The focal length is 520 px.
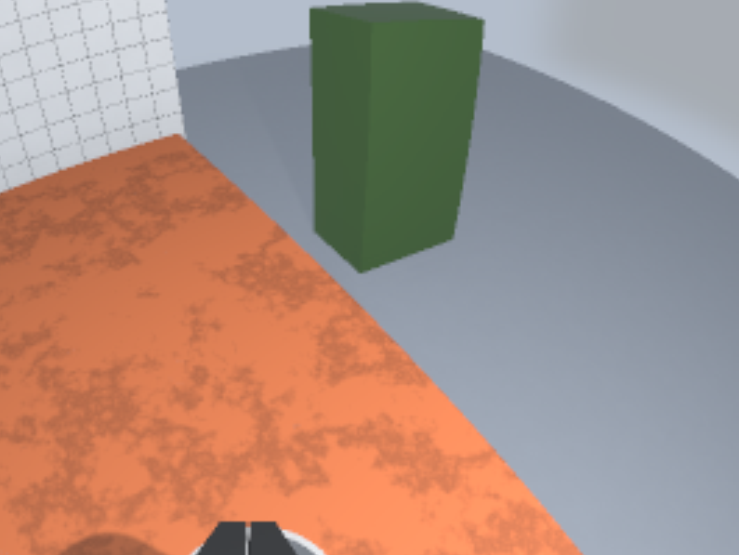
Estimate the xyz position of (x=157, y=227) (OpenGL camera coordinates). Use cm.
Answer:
(-22.7, 5.9, -53.1)

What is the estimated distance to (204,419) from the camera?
343mm

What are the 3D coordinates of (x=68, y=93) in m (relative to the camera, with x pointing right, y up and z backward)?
(-0.390, 0.268, -0.596)

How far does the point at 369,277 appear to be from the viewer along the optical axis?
1995 mm

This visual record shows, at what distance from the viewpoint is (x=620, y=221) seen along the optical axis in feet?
8.495

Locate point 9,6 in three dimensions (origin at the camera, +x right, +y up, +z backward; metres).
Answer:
(-0.417, 0.366, -0.483)

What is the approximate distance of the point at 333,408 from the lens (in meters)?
0.364

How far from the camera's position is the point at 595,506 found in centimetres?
130.9

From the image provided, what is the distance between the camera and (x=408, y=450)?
34.2 cm

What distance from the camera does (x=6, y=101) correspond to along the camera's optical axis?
0.543 m

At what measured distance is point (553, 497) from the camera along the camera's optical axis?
132.3cm

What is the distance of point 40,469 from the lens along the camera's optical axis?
290 millimetres
